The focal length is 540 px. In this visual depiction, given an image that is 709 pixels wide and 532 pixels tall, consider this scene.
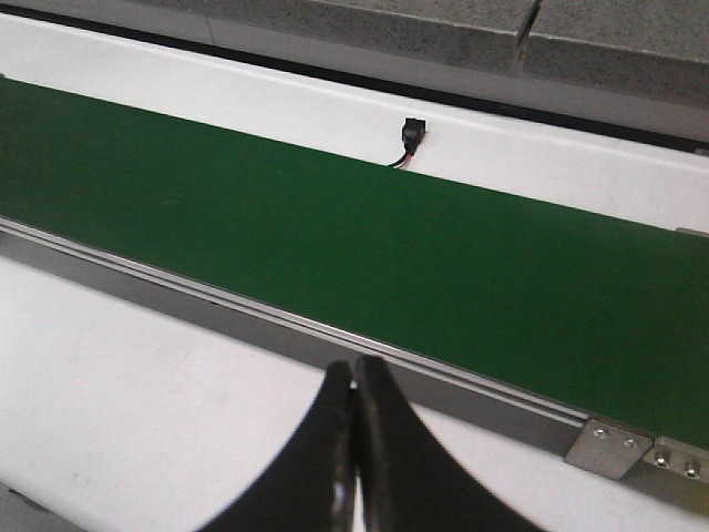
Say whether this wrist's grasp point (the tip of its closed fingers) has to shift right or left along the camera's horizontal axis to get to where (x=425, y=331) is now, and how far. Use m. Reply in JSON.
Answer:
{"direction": "right", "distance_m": 0.043}

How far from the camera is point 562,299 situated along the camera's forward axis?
0.34 meters

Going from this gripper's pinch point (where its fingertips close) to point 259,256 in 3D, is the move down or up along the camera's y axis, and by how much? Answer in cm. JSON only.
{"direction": "up", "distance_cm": 3.0}

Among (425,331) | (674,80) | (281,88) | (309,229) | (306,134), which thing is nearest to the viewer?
(425,331)

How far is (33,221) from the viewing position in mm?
424

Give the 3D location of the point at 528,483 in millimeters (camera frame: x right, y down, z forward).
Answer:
(110, 143, 342)

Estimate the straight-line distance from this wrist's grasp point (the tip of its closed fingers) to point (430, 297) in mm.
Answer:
239

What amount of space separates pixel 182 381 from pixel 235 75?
384 millimetres

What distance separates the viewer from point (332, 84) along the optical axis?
2.020 ft

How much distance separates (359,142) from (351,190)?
0.15 meters

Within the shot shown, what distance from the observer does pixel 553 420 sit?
317 millimetres

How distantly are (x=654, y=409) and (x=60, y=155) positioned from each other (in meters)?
0.48

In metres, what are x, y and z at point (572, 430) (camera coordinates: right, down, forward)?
(0.127, 0.102, 0.316)

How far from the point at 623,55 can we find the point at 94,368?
49.1cm

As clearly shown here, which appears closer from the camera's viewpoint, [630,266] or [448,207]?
[630,266]

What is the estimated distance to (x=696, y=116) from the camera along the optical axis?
484 millimetres

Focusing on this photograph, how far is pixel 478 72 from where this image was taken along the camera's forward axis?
0.54 meters

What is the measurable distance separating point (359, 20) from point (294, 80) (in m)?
0.12

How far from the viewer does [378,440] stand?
0.266ft

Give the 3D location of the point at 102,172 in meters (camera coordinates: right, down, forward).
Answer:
(-0.205, -0.067, 0.452)

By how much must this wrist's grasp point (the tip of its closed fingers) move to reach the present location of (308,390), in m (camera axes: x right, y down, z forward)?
(-0.034, 0.067, 0.277)

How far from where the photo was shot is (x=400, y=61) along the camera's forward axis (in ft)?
1.86

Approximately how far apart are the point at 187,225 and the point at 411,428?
1.152ft

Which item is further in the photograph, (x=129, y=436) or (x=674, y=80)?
(x=674, y=80)

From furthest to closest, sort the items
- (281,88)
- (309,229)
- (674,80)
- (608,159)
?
(281,88)
(608,159)
(674,80)
(309,229)

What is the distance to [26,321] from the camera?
1.470ft
